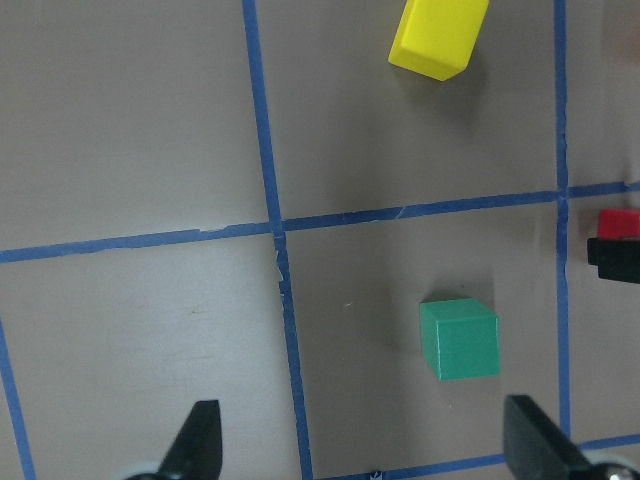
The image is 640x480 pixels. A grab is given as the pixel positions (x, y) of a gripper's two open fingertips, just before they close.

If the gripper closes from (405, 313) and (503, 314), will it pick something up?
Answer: Yes

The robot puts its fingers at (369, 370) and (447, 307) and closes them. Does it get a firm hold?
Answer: No

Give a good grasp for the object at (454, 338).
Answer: [[454, 285], [456, 380]]

